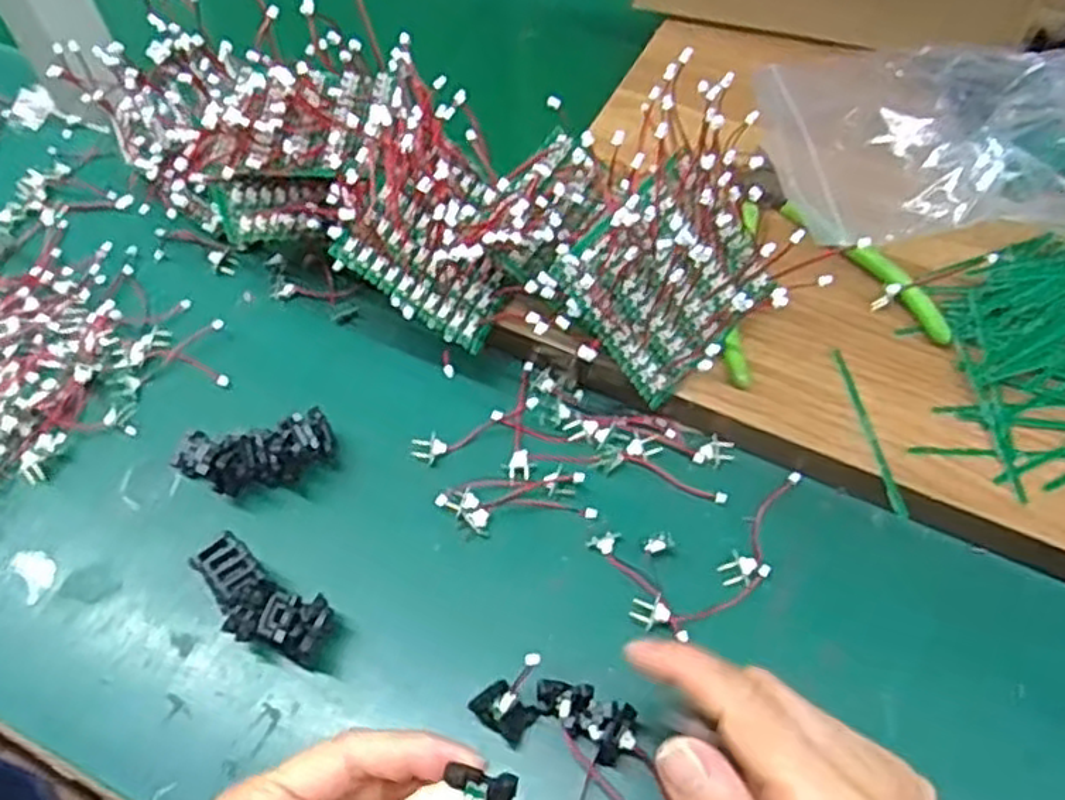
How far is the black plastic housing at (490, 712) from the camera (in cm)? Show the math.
Edge pixels: (471, 698), (520, 742)
Actual span ≈ 2.7 cm
Span in pixels = √((520 - 471)² + (742 - 698)²) = 66 px
Focal length ≈ 890 px
Distance = focal length · actual span / span in pixels = 890 · 2.7 / 66 = 36.4 cm
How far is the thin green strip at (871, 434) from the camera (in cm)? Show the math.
Edge pixels: (837, 349), (902, 518)
Actual span ≈ 8.1 cm
Span in pixels = √((902 - 837)² + (518 - 349)²) = 181 px
Distance = focal length · actual span / span in pixels = 890 · 8.1 / 181 = 39.8 cm
